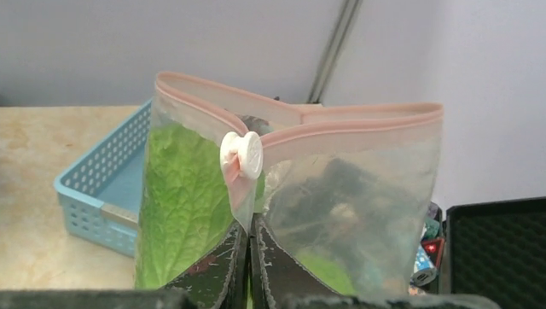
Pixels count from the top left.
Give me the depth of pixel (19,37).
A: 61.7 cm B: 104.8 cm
A: 61.7 cm
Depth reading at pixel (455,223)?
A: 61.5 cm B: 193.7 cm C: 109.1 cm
A: 61.5 cm
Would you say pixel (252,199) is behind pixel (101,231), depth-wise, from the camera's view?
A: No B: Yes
A: No
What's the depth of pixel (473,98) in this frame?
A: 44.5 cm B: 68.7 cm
B: 68.7 cm
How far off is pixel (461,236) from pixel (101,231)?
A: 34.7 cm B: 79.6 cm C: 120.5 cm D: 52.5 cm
D: 52.5 cm
